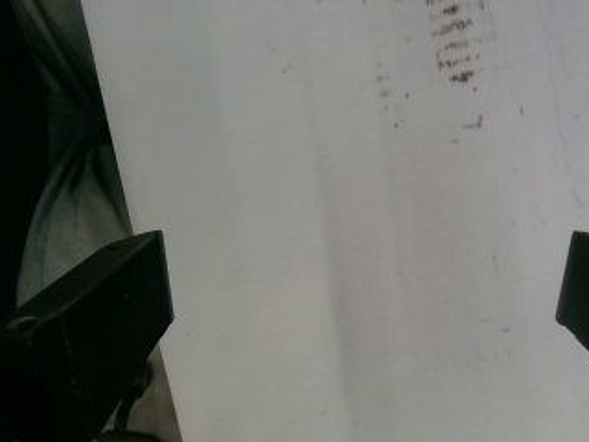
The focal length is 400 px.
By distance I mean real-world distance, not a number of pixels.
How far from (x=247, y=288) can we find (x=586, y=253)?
8.55 inches

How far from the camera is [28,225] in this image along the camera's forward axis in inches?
14.28

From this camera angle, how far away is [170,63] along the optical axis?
267 millimetres

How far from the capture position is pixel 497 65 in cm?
26.0

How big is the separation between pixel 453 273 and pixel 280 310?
0.398 ft

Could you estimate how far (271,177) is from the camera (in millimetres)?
269

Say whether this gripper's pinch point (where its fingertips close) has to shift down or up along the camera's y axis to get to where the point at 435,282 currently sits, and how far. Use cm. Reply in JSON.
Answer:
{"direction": "down", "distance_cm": 3.6}

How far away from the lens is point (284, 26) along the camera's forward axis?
0.26 m

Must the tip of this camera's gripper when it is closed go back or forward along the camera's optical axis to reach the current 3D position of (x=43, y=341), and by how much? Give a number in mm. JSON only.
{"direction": "back", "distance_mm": 51}

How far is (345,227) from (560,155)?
15.7cm

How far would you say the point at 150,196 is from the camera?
0.894 ft

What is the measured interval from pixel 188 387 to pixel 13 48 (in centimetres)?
32.5

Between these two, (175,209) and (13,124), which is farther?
(13,124)

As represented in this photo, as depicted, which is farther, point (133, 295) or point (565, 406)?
point (565, 406)

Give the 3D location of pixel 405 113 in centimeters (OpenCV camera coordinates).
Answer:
(7.5, -7.3, 26.4)

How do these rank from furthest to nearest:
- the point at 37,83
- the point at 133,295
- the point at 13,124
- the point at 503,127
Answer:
1. the point at 37,83
2. the point at 13,124
3. the point at 503,127
4. the point at 133,295

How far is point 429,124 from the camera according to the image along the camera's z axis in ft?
0.87

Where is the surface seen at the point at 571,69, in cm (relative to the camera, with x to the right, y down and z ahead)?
(19.0, -10.4, 25.8)

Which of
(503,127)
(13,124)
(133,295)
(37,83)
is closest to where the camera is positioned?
(133,295)

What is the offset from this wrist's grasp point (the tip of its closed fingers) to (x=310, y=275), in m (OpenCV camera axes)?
(-0.006, 0.030, 0.160)

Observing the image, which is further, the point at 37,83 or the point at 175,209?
the point at 37,83

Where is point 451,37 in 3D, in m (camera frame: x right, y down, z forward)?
(0.106, -0.123, 0.260)

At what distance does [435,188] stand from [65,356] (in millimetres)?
244

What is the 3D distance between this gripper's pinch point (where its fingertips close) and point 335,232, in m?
0.16

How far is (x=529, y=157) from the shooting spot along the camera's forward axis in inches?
10.33

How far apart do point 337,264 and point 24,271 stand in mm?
273

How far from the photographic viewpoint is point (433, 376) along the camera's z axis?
0.894 ft
